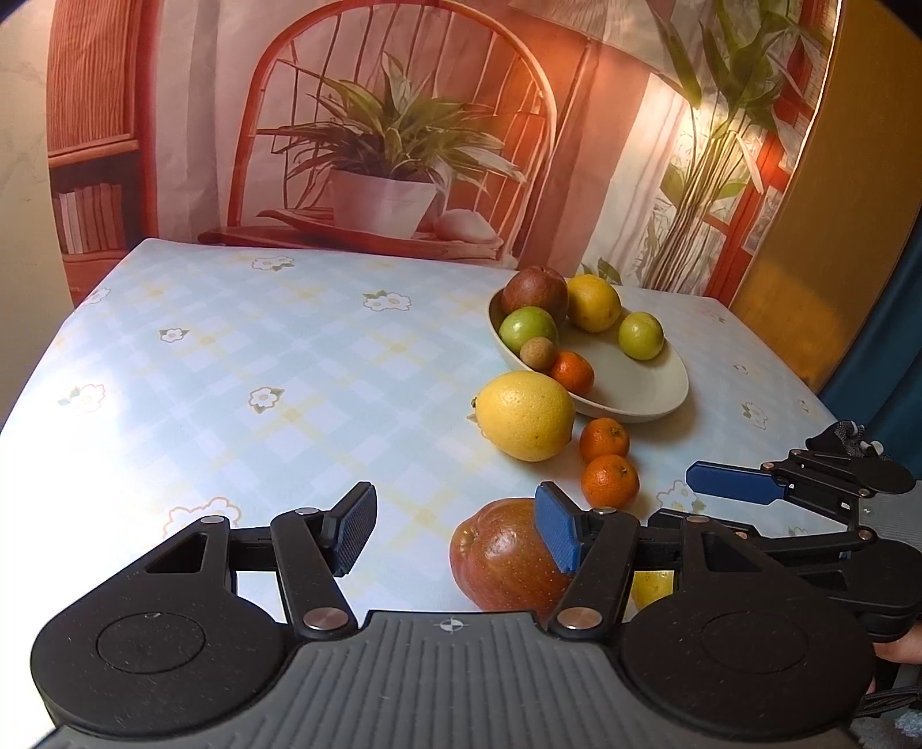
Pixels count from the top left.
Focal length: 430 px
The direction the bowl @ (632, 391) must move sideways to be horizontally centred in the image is left.
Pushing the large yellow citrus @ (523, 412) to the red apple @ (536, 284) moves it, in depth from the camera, farther
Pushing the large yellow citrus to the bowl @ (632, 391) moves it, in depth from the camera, farther
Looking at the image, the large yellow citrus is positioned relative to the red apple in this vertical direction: down.
